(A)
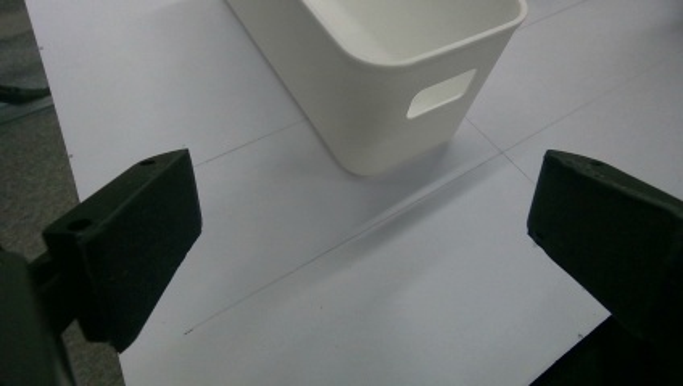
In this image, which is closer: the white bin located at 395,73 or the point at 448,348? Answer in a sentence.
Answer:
The nearer one is the white bin located at 395,73.
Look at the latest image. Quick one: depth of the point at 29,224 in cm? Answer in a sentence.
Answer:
It's roughly 91.6 cm from the lens.
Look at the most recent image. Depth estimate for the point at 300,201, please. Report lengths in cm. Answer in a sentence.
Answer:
That's 21.2 cm.
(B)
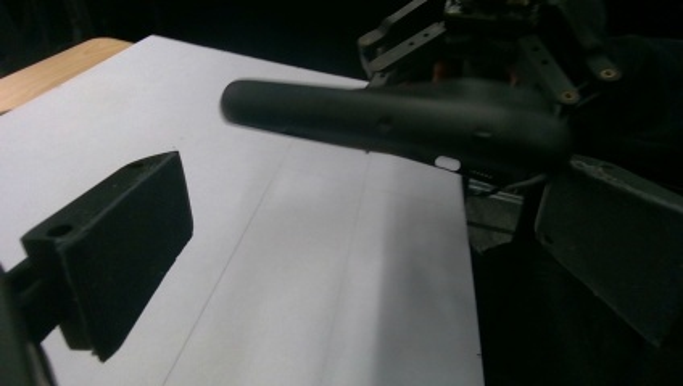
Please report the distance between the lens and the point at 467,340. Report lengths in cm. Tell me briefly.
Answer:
About 25.9 cm from the camera.
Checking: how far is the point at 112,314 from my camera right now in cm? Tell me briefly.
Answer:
Close to 6.3 cm.
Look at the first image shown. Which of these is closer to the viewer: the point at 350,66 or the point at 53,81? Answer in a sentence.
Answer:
The point at 350,66 is closer.
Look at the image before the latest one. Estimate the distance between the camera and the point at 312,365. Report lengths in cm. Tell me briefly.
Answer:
Close to 16.6 cm.
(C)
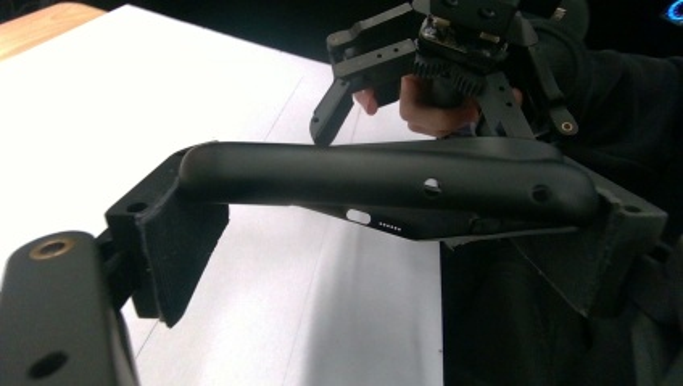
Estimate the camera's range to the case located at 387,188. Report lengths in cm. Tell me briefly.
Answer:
Looks like 7.1 cm.
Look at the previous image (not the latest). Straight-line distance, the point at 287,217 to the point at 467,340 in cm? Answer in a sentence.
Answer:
The distance is about 18.0 cm.
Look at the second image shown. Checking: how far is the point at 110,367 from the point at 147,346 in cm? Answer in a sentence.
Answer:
It comes to 2.1 cm.
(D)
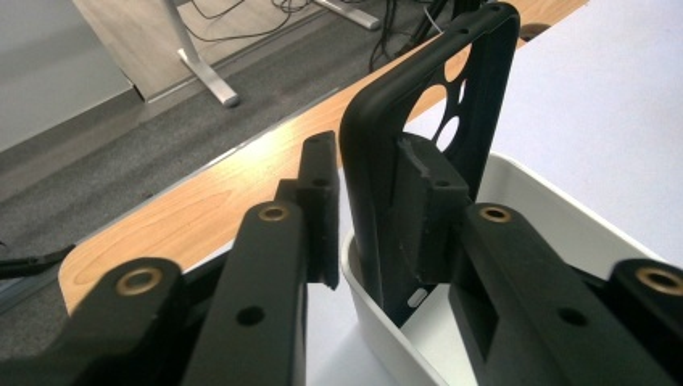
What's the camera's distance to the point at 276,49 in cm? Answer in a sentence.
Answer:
The point at 276,49 sits about 164.1 cm away.
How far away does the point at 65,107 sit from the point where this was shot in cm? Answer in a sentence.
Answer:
The depth is 130.4 cm.
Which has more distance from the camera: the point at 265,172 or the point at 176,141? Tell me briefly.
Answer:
The point at 176,141, by depth.
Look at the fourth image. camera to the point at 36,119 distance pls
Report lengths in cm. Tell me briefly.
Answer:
About 128.2 cm from the camera.
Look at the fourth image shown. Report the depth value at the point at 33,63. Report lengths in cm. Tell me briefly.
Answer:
Around 116.5 cm.
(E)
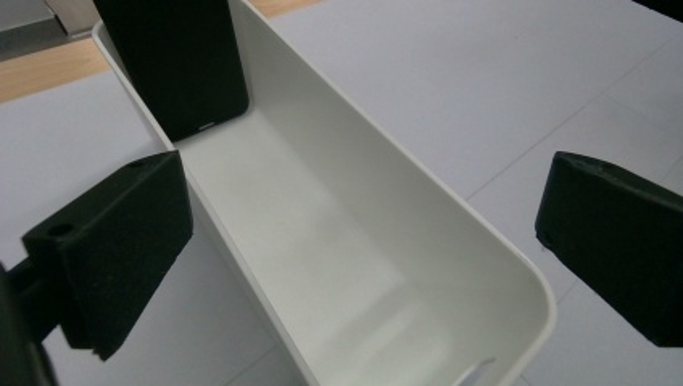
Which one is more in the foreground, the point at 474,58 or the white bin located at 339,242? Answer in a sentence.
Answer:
It's the white bin located at 339,242.
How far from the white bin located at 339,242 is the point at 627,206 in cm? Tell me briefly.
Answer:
Roughly 18.5 cm in a straight line.
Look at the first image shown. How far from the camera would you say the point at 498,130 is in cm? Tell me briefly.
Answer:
Maybe 24.7 cm.
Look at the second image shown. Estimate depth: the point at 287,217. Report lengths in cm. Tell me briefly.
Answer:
Approximately 32.3 cm.
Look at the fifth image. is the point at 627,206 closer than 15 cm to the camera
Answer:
yes
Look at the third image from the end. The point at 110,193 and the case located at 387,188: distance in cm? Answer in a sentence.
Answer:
It comes to 30.3 cm.
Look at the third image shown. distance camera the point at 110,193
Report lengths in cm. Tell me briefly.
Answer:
Estimated at 29.4 cm.
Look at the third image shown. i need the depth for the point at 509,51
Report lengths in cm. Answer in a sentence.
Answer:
It's roughly 20.1 cm from the lens.
